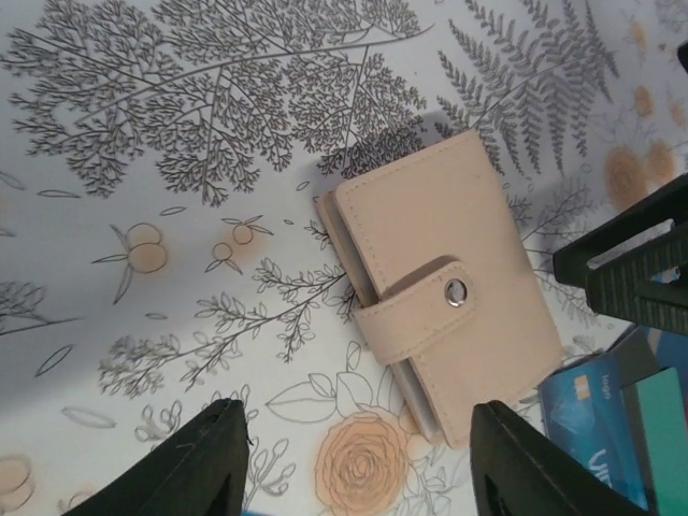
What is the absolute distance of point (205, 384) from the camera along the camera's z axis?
14.5 centimetres

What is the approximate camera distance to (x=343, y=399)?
0.547 feet

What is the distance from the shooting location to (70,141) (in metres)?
0.134

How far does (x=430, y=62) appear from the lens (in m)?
0.199

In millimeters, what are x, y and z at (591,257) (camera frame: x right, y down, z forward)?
(112, 0, 207)

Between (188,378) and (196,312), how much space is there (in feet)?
0.067

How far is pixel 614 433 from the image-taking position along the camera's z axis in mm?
231

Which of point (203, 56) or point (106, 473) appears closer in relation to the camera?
point (106, 473)

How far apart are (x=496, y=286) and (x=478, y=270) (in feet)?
0.036

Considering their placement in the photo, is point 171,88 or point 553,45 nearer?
point 171,88

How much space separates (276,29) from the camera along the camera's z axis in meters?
0.167

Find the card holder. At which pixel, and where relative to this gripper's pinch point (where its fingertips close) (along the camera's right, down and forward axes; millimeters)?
[455,270], offset (37, -30, 72)

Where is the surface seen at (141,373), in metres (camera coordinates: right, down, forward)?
(-0.060, 0.034, 0.137)

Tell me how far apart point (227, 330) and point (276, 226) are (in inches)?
1.52

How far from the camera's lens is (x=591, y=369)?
0.228 metres

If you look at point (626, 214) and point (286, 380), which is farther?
point (626, 214)

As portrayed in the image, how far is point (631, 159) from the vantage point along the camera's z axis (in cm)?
26.4

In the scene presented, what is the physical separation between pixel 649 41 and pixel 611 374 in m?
0.210
